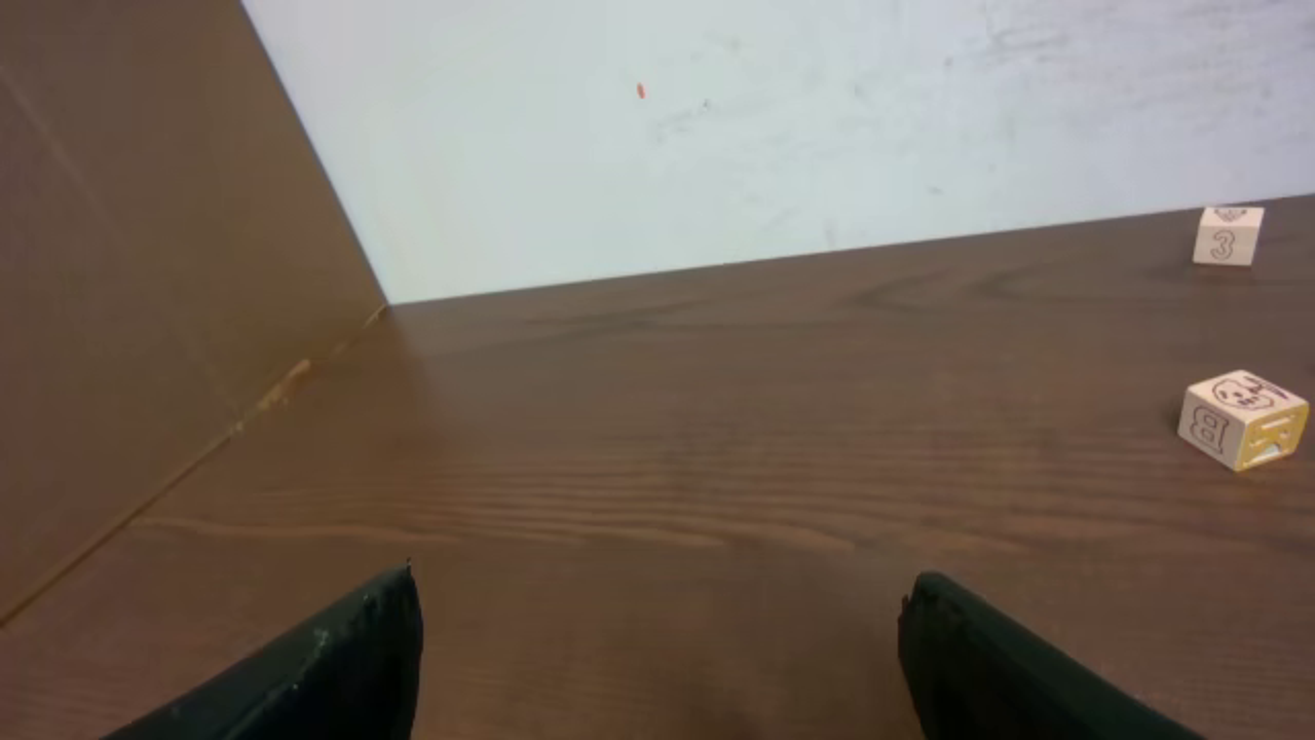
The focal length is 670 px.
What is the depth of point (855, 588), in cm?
29.0
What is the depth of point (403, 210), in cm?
68.3
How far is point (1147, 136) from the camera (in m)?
0.492
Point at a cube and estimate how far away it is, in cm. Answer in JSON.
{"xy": [1244, 418], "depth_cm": 28.1}
